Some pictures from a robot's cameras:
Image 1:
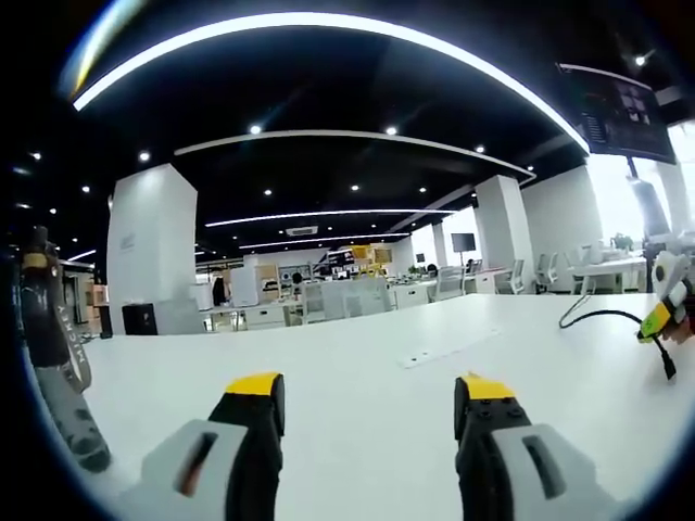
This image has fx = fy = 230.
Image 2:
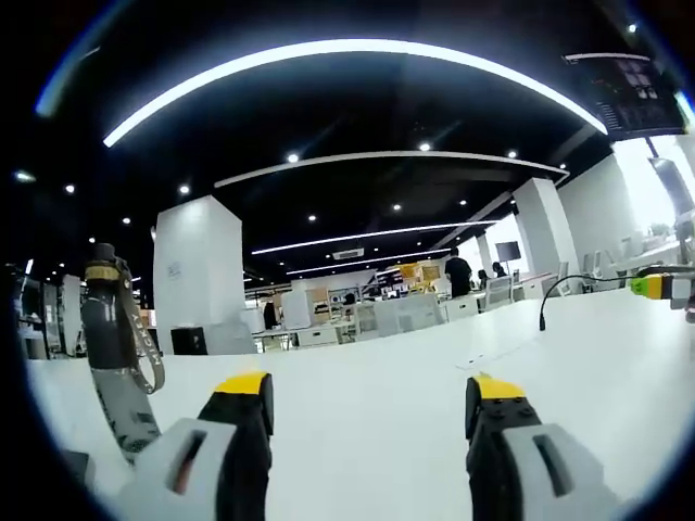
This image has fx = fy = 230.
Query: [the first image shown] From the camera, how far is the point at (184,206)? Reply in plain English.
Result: The point at (184,206) has a depth from the camera of 2.27 metres.
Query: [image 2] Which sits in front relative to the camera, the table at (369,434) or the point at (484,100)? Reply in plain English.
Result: Looking at the table at (369,434) and the point at (484,100), the camera sits closer to the table at (369,434).
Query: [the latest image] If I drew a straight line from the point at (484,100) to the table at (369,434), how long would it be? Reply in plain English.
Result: The point at (484,100) and the table at (369,434) are 3.15 metres apart.
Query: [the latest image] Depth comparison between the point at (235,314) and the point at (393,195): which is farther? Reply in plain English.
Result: Measured from the camera, the farther of the point at (235,314) and the point at (393,195) is the point at (393,195).
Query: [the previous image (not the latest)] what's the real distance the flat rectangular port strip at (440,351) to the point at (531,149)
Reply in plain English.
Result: The Euclidean distance from the flat rectangular port strip at (440,351) to the point at (531,149) measures 4.43 metres.
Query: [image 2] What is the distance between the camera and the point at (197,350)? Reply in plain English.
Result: The point at (197,350) sits 1.75 metres from the camera.
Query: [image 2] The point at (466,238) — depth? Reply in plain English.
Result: The point at (466,238) lies at roughly 5.42 metres from the camera.
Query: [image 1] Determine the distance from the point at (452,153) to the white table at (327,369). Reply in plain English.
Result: The direct distance between the point at (452,153) and the white table at (327,369) works out to 4.00 metres.
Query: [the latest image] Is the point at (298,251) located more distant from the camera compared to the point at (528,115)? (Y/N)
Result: Y.
